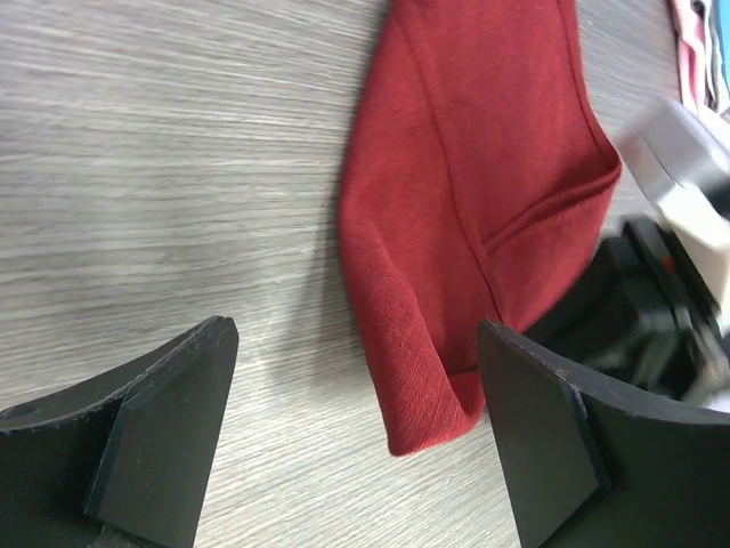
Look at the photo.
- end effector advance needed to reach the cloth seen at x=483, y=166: 5.9 inches
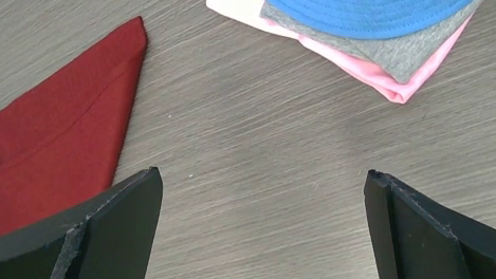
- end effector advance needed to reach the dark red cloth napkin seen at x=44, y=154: 8.0 inches
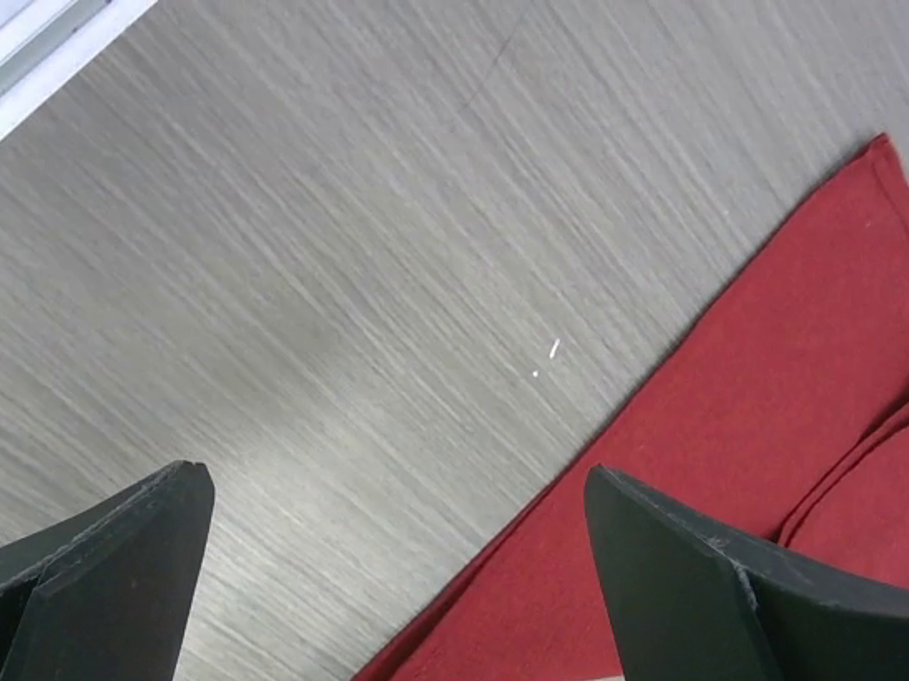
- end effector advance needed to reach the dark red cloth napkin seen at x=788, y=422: 7.0 inches
